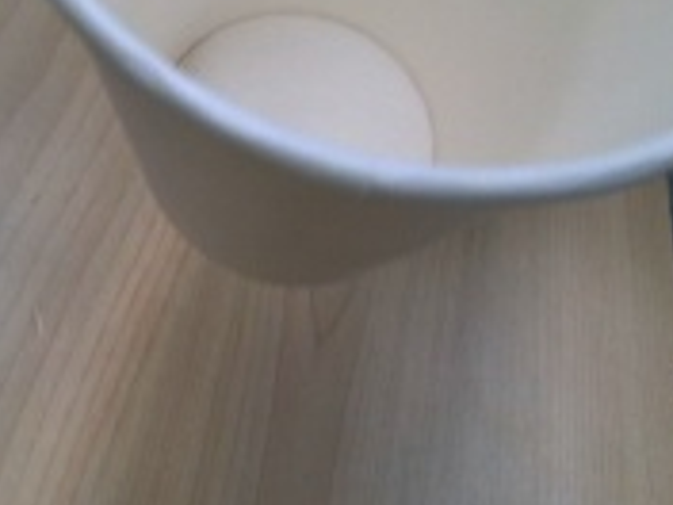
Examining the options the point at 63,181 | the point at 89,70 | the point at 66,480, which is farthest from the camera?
the point at 89,70

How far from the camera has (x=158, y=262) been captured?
0.246 meters

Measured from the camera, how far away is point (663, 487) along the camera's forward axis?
0.276 m

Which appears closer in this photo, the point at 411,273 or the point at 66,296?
the point at 66,296

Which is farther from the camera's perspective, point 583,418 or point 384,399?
point 583,418

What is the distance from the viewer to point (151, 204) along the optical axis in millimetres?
255

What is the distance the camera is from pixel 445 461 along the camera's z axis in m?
0.251

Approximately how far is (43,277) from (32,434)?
4.6cm

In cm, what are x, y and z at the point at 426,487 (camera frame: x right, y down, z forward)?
(2.4, 6.6, 24.4)

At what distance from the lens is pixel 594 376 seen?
0.288 m

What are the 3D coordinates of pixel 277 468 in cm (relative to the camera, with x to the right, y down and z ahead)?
(-1.7, 5.8, 22.9)

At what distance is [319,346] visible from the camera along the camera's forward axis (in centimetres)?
25.3

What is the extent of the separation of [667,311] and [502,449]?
0.095m

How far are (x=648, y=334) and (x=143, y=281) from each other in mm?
175

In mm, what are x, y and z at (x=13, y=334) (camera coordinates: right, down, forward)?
(-88, 23, 217)

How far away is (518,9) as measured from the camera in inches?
5.54

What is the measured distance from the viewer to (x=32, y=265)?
0.229 m

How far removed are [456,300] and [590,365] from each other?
48mm

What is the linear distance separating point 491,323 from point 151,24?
16.9 centimetres

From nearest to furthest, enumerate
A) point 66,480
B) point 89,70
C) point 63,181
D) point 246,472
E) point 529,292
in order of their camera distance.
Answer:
point 66,480, point 246,472, point 63,181, point 89,70, point 529,292

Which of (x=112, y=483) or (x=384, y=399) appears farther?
(x=384, y=399)

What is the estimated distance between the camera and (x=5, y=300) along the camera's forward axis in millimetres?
221

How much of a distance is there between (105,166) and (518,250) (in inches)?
5.73
